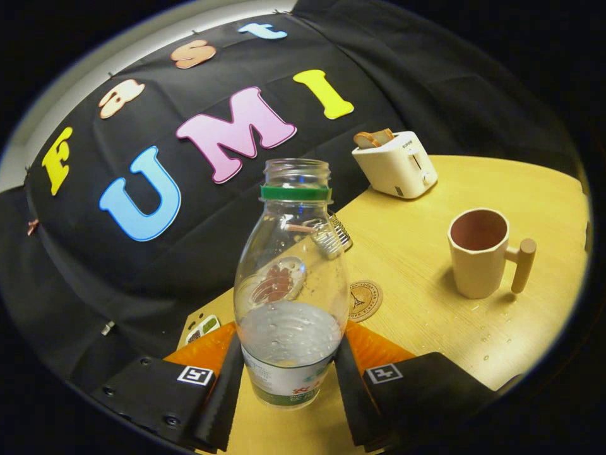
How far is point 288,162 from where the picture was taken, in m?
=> Approx. 0.089 m
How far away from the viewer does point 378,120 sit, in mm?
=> Approx. 764 mm
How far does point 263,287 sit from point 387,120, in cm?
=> Approx. 101.1 cm
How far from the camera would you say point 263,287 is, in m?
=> Approx. 0.087 m
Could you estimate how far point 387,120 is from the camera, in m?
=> Approx. 0.782 m
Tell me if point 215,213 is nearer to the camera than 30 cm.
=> No
